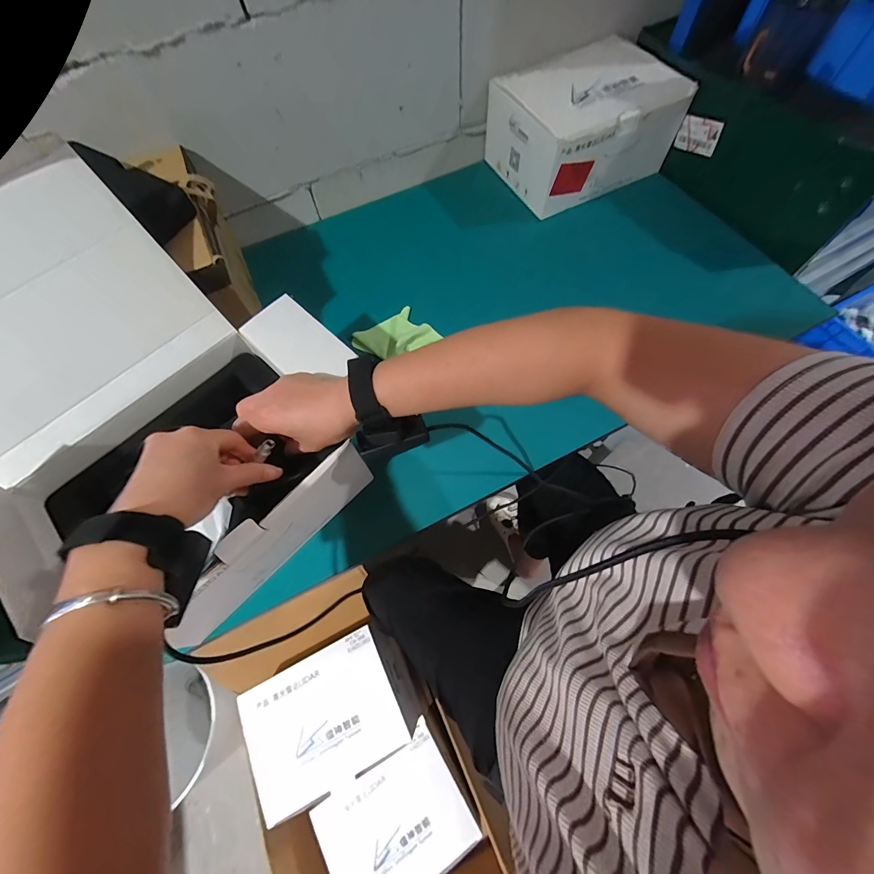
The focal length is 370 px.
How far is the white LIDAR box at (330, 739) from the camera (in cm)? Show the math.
Edge pixels: (251, 769), (411, 677)
Real span ≈ 36.7 cm
Span in the image = sqrt((411 - 251)^2 + (769 - 677)^2) = 185 px
Depth = focal length * real span / span in the image = 370 * 36.7 / 185 = 73.4 cm
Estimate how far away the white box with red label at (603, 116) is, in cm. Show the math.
Edge pixels: (490, 167), (697, 83)
Real span ≈ 40.0 cm
Span in the image = sqrt((697 - 490)^2 + (167 - 83)^2) = 223 px
Depth = focal length * real span / span in the image = 370 * 40.0 / 223 = 66.4 cm
